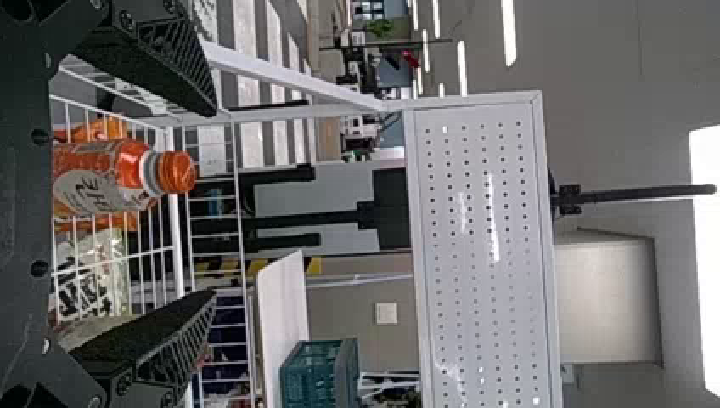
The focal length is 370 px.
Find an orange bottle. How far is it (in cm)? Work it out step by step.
Location: (112, 175)
Edge pixels: (121, 141), (126, 209)
Size in pixels = √((126 − 121)² + (209 − 141)²) = 68 px
Real size ≈ 5.8 cm
Depth = focal length × real size / size in pixels = 370 × 5.8 / 68 = 31.6 cm
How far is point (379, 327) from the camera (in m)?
2.17
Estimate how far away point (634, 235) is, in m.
2.15
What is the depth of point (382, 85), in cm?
740.8
